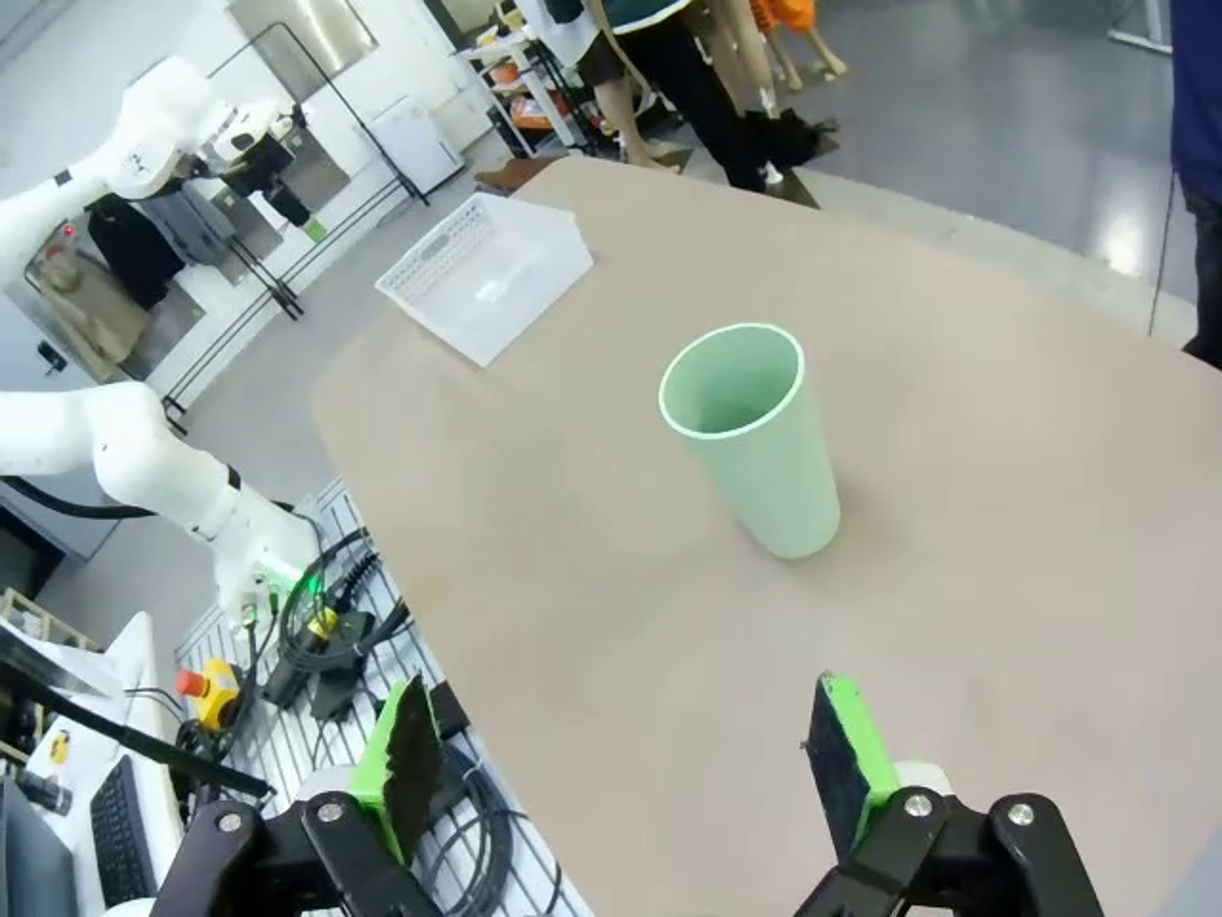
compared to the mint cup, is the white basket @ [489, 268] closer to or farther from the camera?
farther
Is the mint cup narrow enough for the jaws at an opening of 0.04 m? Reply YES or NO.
NO
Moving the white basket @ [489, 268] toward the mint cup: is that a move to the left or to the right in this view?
right
